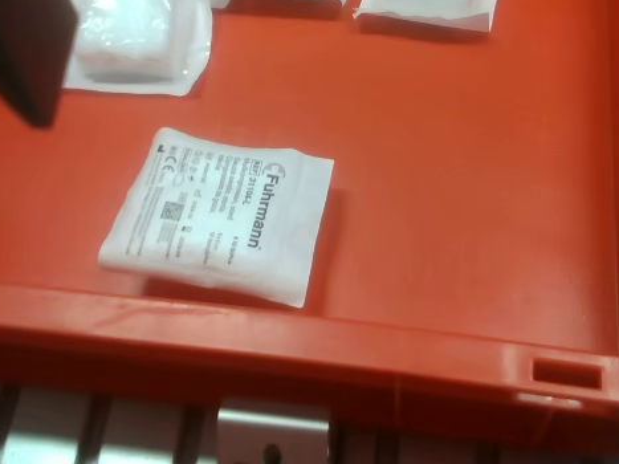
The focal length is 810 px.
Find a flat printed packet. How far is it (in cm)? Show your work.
Location: (223, 215)
Endpoints: (128, 192), (317, 233)
Size in the image = sqrt((317 - 128)**2 + (233 - 192)**2) = 193 px
Real size ~ 8.4 cm
Depth = focal length * real size / size in the image = 810 * 8.4 / 193 = 35.3 cm
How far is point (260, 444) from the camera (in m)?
0.296
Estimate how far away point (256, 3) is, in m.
0.446
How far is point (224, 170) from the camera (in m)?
0.356
